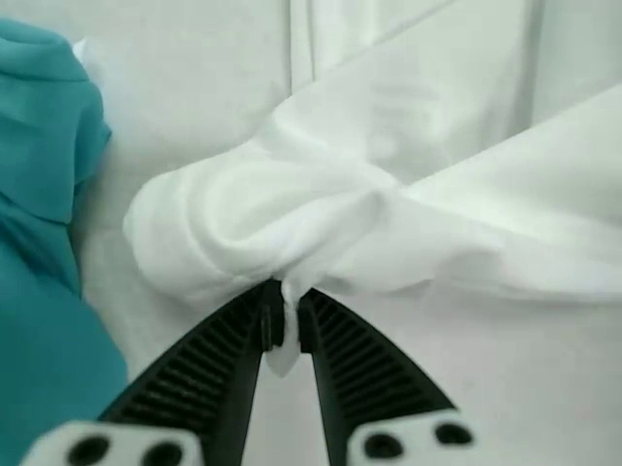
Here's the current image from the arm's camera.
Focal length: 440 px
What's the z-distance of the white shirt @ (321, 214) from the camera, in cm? 13.8cm
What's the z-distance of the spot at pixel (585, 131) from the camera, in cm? 13.3cm
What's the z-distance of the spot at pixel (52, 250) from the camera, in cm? 14.6cm
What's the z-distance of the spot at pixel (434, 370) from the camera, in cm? 16.2cm
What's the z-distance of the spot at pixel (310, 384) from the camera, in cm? 16.9cm
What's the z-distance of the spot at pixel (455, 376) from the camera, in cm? 16.2cm
